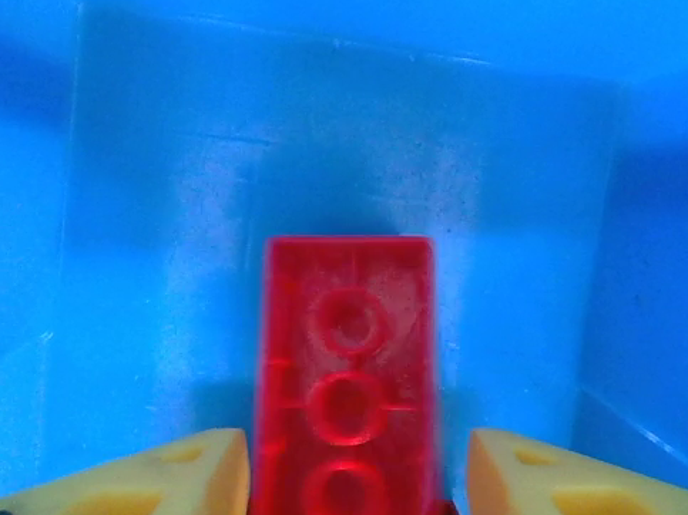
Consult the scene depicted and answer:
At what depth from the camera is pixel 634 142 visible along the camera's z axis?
12.7cm

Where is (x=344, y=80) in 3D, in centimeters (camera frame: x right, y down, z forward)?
(0.0, -3.9, 12.3)

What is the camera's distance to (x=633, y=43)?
11.1cm

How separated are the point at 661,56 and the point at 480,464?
92mm

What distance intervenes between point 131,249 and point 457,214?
7.4 centimetres

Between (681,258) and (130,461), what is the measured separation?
0.352 ft

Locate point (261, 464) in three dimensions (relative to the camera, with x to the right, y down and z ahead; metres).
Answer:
(-0.013, 0.031, 0.085)

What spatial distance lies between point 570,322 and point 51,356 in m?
0.120

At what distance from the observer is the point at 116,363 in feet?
0.417

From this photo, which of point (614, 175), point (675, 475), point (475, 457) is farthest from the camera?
point (614, 175)

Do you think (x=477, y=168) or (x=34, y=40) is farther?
(x=477, y=168)

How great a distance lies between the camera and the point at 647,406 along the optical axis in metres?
0.118

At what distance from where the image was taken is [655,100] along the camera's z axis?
0.399ft

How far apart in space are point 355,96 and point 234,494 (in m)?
0.084

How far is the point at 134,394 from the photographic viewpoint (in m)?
0.129

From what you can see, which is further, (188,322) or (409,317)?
(188,322)

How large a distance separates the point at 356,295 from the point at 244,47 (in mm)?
63

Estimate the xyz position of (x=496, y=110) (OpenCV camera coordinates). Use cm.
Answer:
(3.4, -3.3, 12.5)

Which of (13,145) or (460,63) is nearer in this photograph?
(13,145)

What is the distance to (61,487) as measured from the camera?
7.0 cm

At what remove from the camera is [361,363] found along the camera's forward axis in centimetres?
8.9

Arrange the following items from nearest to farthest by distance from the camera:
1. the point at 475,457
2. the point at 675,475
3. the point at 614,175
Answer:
the point at 475,457
the point at 675,475
the point at 614,175

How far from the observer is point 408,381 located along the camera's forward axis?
0.293 ft
